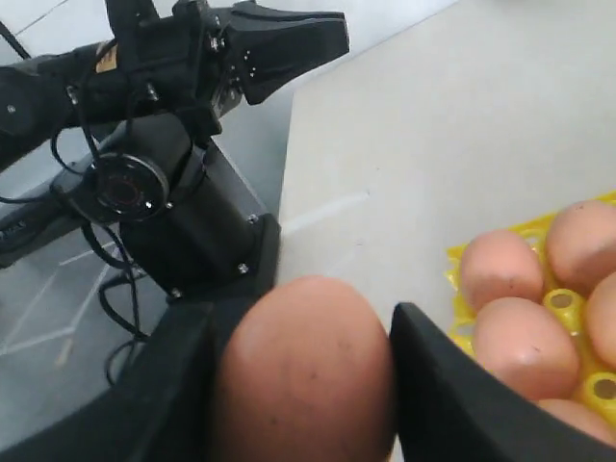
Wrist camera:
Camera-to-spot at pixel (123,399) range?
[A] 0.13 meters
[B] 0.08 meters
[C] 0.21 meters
B
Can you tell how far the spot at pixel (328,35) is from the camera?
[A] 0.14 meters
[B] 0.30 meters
B
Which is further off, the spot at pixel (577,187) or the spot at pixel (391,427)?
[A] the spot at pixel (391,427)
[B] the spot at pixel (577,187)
B
